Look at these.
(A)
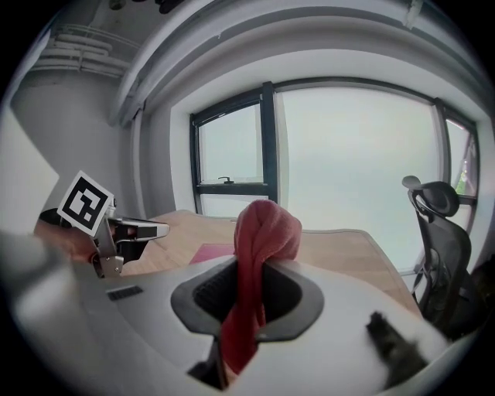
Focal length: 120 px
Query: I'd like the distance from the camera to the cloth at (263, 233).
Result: I'd estimate 9.7 cm.
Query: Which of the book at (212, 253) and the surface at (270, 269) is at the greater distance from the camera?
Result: The book at (212, 253) sits farther back.
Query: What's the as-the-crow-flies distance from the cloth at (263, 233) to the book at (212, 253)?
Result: I get 25.5 cm.
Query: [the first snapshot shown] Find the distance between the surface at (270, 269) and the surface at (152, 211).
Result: approx 195.8 cm
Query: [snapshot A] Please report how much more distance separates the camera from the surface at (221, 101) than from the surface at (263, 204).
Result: The surface at (221, 101) sits 86.4 cm further back.
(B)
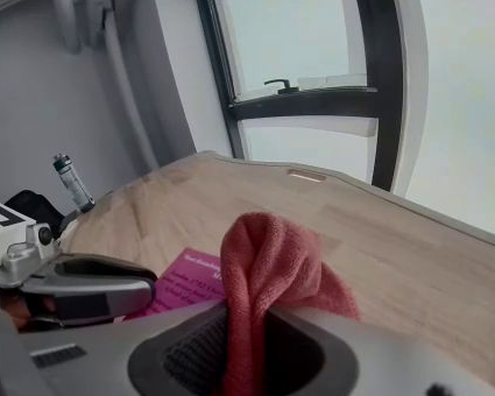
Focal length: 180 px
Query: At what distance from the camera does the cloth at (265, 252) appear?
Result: Close to 9.6 cm.
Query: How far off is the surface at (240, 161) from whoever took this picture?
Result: I'd estimate 63.7 cm.
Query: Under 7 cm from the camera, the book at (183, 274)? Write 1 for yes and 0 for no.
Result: 0
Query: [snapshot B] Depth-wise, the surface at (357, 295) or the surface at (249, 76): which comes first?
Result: The surface at (357, 295).
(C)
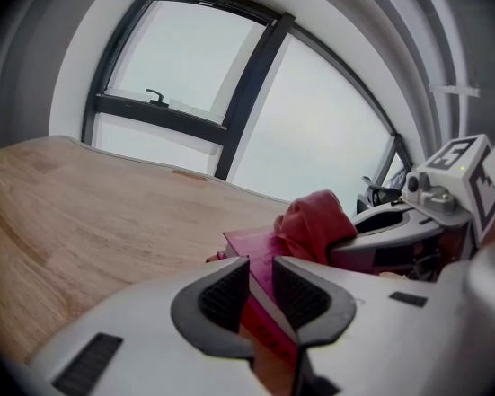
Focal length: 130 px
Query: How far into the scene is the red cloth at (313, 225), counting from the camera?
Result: It's about 11.1 cm away.
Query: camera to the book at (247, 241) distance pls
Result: 14.1 cm from the camera.
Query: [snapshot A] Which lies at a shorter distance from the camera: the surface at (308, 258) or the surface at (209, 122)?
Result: The surface at (308, 258) sits closer.
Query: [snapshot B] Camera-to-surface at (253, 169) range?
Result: Around 53.6 cm.
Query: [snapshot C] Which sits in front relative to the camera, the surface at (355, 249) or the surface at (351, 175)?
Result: The surface at (355, 249) is nearer.
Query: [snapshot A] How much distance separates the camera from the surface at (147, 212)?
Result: It's 131.5 cm away.
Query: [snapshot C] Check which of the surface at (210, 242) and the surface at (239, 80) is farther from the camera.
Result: Probably the surface at (239, 80).
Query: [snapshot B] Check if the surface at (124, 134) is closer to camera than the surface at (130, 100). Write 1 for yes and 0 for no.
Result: 0
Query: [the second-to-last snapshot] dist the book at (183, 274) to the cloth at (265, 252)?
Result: It comes to 9.5 cm.
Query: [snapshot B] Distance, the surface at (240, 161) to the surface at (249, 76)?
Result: roughly 64.8 cm
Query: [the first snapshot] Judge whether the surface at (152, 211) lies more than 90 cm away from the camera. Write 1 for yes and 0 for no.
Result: 1
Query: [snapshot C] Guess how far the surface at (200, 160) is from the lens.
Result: 78.9 cm.
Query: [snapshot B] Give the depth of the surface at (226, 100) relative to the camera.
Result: I'd say 106.1 cm.
